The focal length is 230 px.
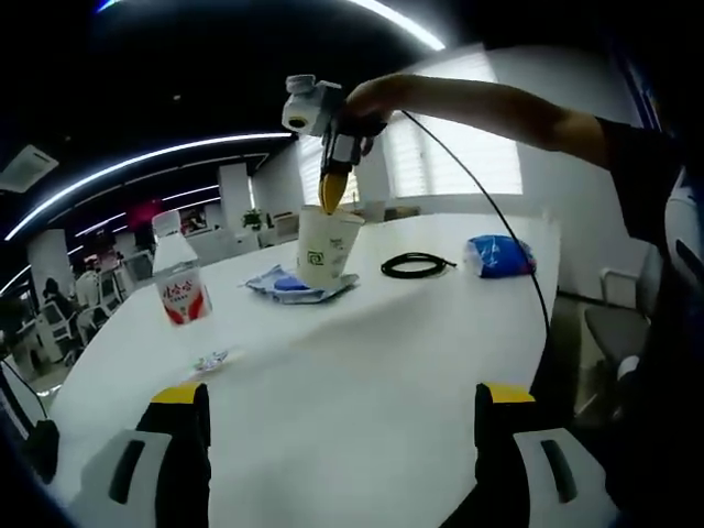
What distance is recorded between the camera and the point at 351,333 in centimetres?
26.7

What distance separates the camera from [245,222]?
3659 mm

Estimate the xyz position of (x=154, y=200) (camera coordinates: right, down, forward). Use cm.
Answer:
(-283.3, -113.7, 239.9)

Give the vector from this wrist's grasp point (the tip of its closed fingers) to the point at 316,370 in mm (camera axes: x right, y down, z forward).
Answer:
(-28, 37, 86)

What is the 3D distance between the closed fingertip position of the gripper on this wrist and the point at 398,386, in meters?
0.077

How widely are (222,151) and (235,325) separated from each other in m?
5.599

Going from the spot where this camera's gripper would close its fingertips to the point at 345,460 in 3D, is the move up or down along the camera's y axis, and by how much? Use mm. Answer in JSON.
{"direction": "down", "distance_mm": 63}

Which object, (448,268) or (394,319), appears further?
(448,268)

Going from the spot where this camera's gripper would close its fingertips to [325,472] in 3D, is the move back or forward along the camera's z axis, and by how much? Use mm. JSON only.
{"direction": "back", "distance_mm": 19}

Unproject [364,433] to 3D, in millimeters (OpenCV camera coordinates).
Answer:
(11, 106, 133)

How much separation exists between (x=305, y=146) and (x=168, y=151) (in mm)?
2858

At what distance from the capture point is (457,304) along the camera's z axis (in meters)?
0.293

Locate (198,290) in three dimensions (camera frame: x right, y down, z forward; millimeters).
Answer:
(-146, 12, 195)

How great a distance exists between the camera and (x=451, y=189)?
232.4cm

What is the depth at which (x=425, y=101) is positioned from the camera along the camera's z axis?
0.229 m

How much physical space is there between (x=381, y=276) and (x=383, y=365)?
0.858 ft

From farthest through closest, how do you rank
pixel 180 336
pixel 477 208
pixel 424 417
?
pixel 477 208, pixel 180 336, pixel 424 417

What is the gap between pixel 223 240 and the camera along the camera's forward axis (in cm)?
123.0

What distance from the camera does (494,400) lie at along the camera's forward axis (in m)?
0.074

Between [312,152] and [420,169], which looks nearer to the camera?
[420,169]

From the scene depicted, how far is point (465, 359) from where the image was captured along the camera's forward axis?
188mm

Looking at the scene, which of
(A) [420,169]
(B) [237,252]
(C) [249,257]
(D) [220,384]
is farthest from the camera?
(A) [420,169]

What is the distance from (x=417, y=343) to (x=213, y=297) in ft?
1.467

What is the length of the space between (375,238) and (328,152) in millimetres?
647

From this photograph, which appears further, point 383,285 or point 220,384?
point 383,285

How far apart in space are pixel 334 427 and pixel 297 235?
341.7 centimetres

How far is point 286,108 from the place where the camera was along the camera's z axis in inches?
8.80
